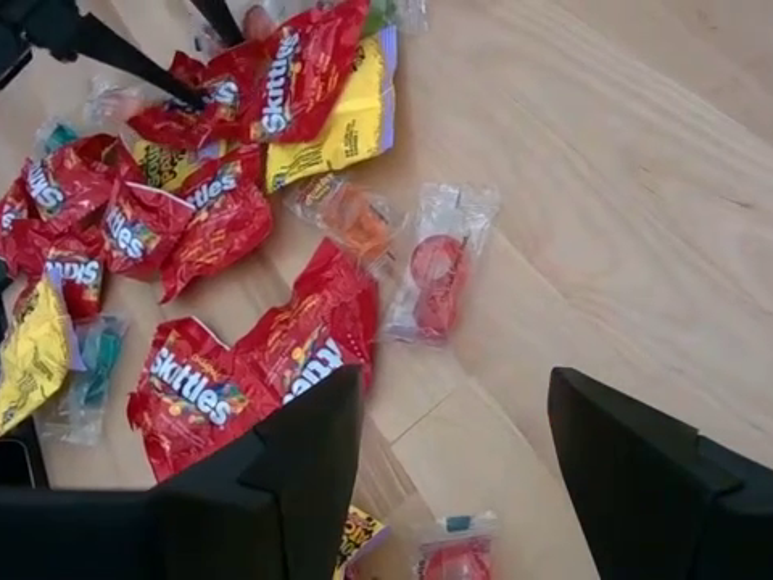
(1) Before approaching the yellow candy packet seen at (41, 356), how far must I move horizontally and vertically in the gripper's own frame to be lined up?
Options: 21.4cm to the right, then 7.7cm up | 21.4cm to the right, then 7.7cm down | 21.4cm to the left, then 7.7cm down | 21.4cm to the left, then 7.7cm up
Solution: 21.4cm to the left, then 7.7cm down
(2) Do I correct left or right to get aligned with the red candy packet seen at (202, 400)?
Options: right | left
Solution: left
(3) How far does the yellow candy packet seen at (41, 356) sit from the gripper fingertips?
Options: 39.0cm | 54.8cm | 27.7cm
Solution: 27.7cm
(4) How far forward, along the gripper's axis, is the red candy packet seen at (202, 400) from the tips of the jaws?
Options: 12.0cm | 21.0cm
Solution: 12.0cm
